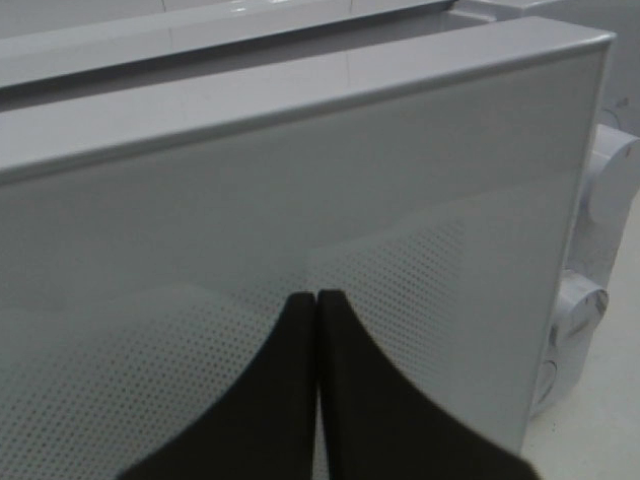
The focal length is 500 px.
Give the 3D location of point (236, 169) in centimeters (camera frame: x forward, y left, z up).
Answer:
(10.4, 1.7, 1.5)

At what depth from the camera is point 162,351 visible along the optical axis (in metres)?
0.117

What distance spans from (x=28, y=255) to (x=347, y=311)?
0.206 ft

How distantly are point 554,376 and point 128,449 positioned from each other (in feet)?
0.754

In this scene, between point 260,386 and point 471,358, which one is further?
point 471,358

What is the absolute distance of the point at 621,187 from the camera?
0.611ft

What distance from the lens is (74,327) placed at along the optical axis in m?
0.105

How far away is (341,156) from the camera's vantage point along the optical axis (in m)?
0.113

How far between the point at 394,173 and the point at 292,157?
1.07 inches

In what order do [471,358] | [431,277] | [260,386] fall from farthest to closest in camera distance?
[471,358]
[431,277]
[260,386]

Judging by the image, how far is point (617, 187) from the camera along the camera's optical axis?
0.185 m

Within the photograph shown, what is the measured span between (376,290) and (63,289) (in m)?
0.076

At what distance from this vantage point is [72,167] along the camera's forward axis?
0.091 metres

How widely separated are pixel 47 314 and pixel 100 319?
0.033ft

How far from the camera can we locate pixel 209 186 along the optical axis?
0.339ft

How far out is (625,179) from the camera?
185 mm

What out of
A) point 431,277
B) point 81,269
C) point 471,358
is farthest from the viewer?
point 471,358

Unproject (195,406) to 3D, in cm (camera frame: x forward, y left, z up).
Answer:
(12.8, 3.1, -4.1)

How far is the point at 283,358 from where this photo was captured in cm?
8.9

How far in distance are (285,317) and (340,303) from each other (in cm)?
1.3

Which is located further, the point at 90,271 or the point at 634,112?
the point at 634,112

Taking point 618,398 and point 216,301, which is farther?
point 618,398

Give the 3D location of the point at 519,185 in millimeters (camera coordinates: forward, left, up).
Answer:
(142, -56, 15)
